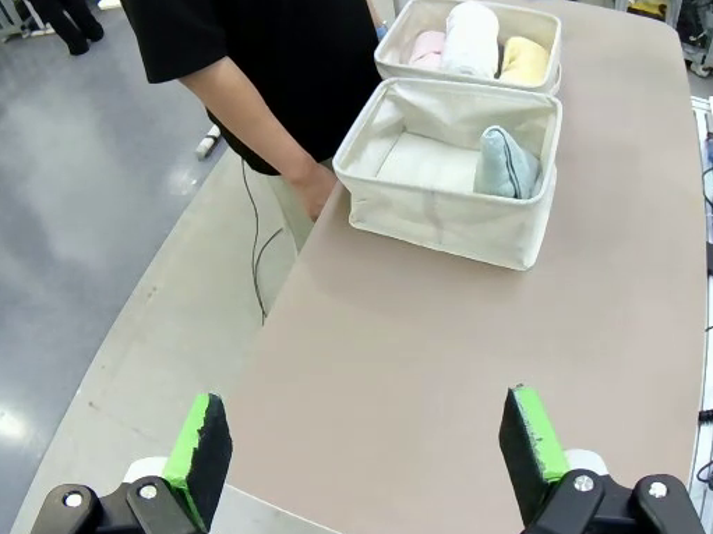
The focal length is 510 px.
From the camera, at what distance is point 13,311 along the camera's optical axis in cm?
190.9

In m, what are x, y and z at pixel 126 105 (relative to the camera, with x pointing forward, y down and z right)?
(2.573, -0.921, -1.308)

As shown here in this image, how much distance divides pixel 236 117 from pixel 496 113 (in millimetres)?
387

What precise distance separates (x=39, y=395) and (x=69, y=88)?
217.7 centimetres

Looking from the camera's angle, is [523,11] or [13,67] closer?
[523,11]

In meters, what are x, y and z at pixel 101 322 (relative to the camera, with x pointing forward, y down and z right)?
(1.796, 0.218, -0.996)

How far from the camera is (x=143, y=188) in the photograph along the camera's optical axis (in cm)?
215.6

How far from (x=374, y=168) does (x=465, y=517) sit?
0.52m

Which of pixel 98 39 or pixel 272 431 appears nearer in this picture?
pixel 272 431

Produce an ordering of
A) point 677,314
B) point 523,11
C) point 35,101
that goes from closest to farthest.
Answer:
1. point 677,314
2. point 523,11
3. point 35,101

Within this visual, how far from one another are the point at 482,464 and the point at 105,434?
1464mm

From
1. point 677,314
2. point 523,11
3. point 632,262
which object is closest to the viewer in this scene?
point 677,314

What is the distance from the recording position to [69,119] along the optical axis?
2638mm

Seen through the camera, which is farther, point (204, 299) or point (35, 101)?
point (35, 101)

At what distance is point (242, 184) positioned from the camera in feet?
6.70

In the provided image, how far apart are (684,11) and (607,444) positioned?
279.6 cm

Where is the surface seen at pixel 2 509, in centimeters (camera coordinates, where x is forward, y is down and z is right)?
(142.7, 92.6, -135.0)

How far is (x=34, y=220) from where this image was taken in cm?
219.7

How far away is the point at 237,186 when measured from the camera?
2.04 metres

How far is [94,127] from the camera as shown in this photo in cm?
251.8

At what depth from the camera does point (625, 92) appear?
827 millimetres

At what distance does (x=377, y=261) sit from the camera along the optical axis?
2.332 feet

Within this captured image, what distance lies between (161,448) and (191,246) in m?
0.79
